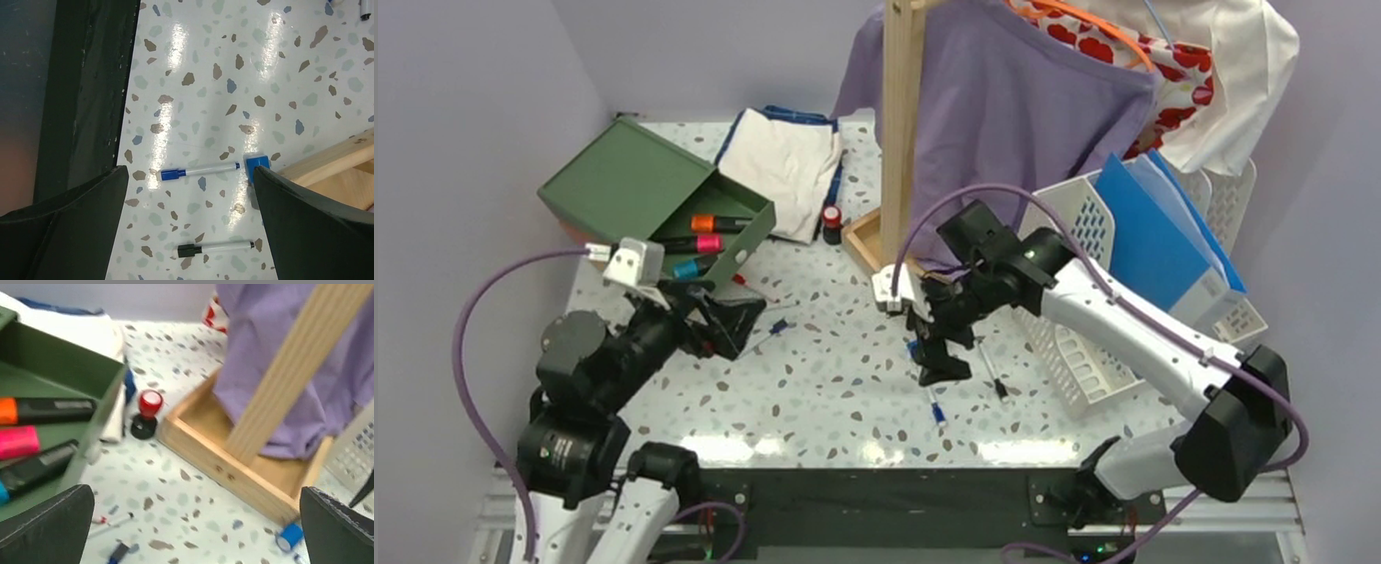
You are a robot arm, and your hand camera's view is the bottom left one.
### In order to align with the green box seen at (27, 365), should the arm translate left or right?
left

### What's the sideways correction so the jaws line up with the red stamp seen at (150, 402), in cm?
8.1 centimeters left

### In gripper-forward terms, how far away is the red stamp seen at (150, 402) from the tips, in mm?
284 millimeters

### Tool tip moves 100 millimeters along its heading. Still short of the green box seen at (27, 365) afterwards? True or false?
true

